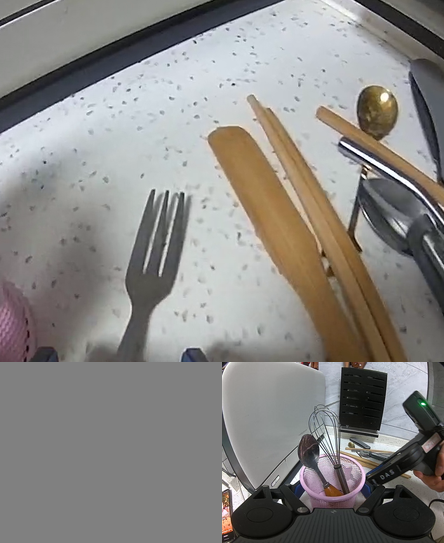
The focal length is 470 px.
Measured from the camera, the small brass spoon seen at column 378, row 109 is 9.9 inches away.
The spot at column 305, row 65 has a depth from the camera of 11.4 inches.
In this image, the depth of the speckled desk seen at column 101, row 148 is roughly 9.8 inches.
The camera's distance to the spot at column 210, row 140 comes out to 9.8 inches.
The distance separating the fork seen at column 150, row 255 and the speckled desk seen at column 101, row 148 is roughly 2.8 inches.
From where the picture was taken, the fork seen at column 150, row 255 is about 8.2 inches away.
